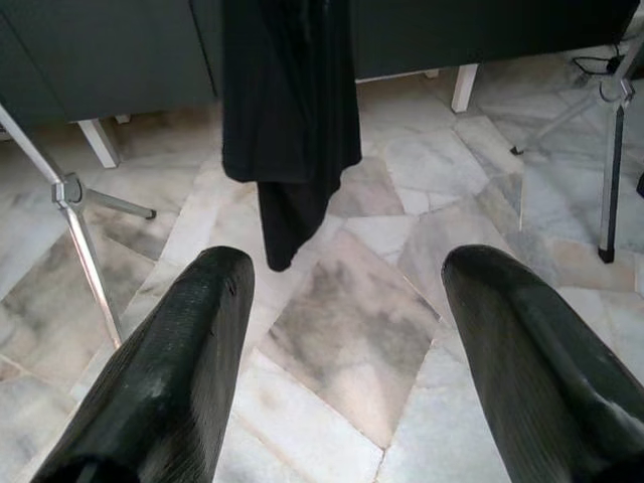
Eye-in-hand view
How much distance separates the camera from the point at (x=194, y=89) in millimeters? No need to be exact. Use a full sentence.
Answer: The distance between the camera and the point at (x=194, y=89) comes out to 1016 millimetres.
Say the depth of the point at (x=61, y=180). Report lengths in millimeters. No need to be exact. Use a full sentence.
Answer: Seen from the camera, the point at (x=61, y=180) lies at a depth of 725 millimetres.
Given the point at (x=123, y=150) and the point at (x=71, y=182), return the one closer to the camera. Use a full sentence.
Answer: Comparing the point at (x=123, y=150) with the point at (x=71, y=182), the nearer to the camera is the point at (x=71, y=182).
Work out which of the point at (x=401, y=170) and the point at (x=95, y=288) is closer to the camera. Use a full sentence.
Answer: Looking at the point at (x=401, y=170) and the point at (x=95, y=288), the camera sits closer to the point at (x=95, y=288).
